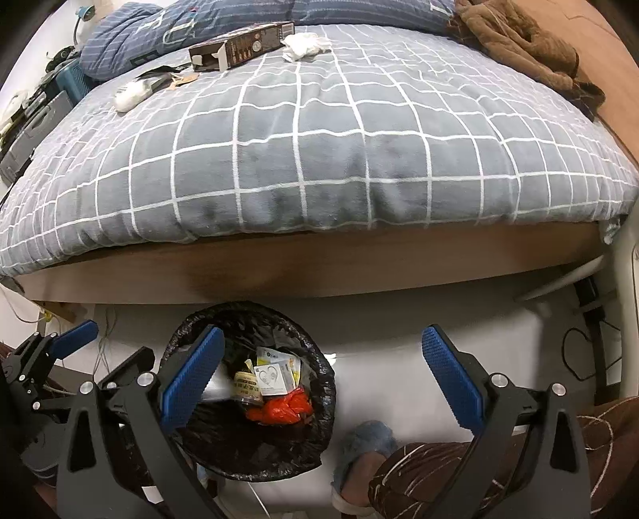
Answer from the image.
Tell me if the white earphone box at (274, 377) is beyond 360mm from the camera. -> yes
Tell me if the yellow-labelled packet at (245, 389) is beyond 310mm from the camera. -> yes
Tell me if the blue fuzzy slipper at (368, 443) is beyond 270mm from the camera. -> yes
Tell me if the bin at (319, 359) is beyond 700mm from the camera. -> no
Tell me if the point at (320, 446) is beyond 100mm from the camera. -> yes
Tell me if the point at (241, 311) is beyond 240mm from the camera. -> yes
